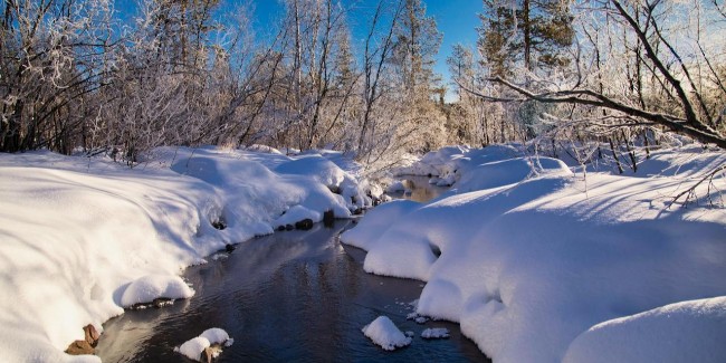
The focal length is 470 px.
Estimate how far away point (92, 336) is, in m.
5.189
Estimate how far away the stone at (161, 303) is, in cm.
644.1
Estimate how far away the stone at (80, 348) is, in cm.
479.3
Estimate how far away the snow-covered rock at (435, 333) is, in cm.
534.8
